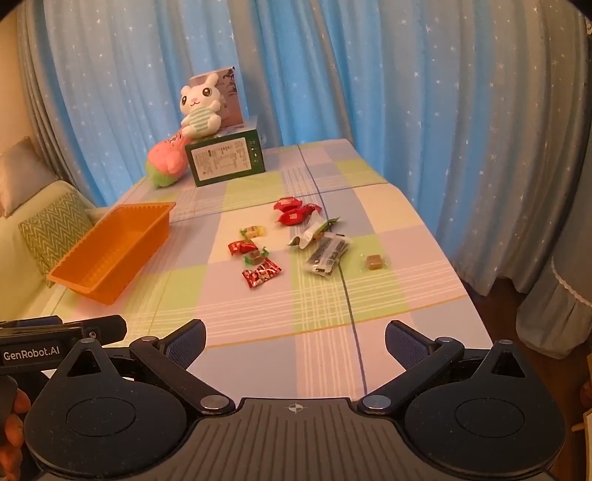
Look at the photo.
Taking 20 cm as the threshold, is the spot at (255, 263) beyond it from the camera? Write 1 for yes and 0 for no.
=> 1
Given the spot at (143, 154) and the spot at (490, 112), return the one farther from the camera.
=> The spot at (143, 154) is the farther one.
depth from camera for the spot at (523, 244)
Measure in centimetres.
=> Somewhere near 102.4 cm.
